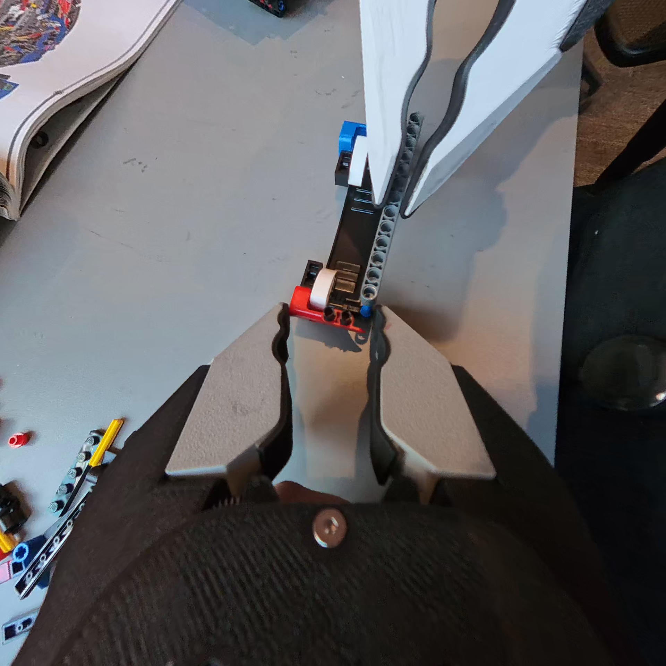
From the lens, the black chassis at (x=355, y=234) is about seventeen centimetres away.
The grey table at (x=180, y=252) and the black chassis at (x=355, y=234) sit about eleven centimetres from each other.
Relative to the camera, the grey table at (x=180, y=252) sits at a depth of seventeen centimetres.
